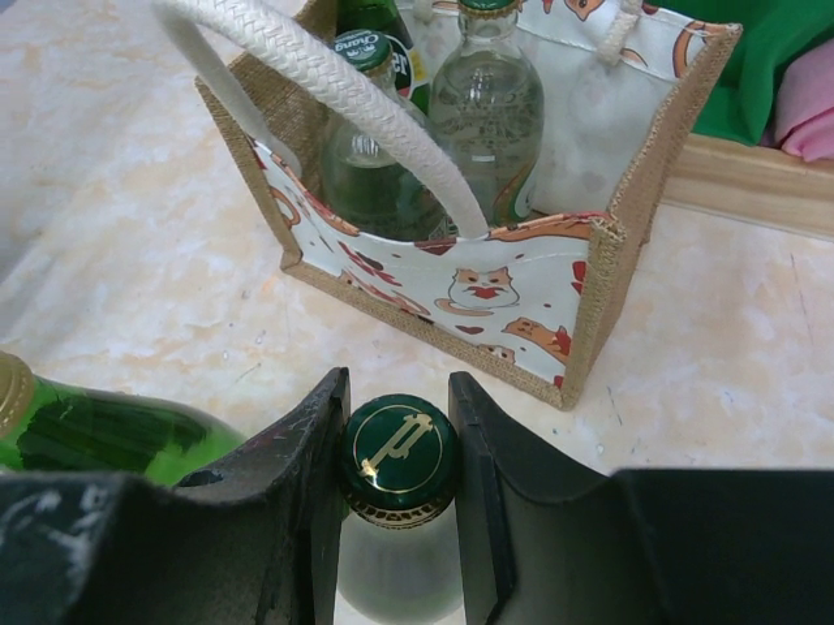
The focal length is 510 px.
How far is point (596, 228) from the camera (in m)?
0.175
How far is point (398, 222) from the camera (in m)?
0.266
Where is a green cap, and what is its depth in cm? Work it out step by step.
Pixel: (398, 448)
Opposite edges: (399, 395), (399, 527)
Size in pixels = 527 - 395 = 132 px
Physical size ~ 2.8 cm
Depth = focal length * physical size / size in pixels = 510 * 2.8 / 132 = 10.8 cm
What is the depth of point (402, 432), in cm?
10.9
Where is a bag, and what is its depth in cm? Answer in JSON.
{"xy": [523, 300], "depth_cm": 23.8}
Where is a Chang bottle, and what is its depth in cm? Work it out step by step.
Pixel: (488, 94)
Opposite edges: (430, 112), (542, 112)
Size in pixels = 542 - 430 = 112 px
Physical size ~ 5.9 cm
Depth = focal length * physical size / size in pixels = 510 * 5.9 / 112 = 26.9 cm
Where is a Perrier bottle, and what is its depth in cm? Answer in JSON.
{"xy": [56, 426], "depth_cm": 15.1}
